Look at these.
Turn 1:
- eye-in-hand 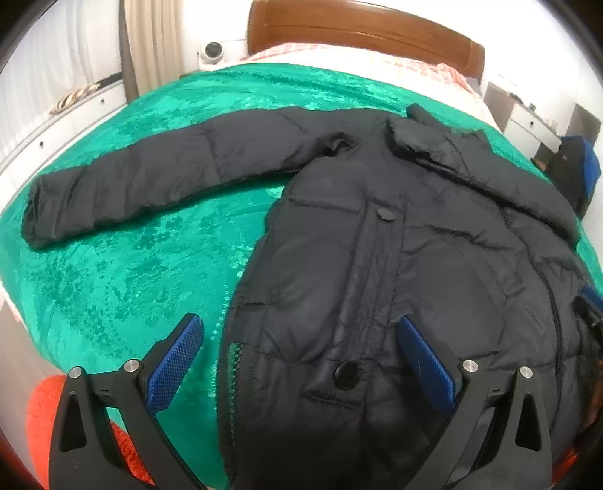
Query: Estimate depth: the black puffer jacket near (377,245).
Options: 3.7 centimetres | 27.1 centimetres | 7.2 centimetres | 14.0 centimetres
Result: 14.0 centimetres
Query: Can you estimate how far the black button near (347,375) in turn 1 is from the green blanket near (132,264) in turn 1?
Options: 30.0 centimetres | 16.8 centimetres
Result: 16.8 centimetres
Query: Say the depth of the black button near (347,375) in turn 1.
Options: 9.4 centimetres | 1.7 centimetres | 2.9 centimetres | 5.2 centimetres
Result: 9.4 centimetres
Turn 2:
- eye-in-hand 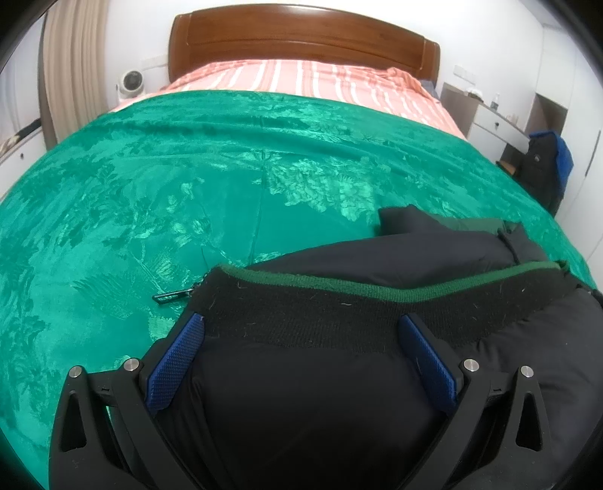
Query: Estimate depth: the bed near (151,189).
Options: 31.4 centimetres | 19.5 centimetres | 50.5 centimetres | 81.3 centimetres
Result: 19.5 centimetres
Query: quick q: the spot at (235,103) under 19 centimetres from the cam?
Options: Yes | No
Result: No
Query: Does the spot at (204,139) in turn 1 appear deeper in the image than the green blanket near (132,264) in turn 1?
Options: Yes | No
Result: Yes
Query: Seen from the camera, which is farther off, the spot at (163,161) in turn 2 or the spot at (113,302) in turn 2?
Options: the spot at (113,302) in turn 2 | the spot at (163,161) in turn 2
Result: the spot at (163,161) in turn 2
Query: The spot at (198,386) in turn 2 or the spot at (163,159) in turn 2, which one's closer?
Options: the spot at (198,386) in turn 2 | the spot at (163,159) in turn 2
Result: the spot at (198,386) in turn 2
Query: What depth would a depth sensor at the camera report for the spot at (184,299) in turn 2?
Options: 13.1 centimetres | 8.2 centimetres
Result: 13.1 centimetres
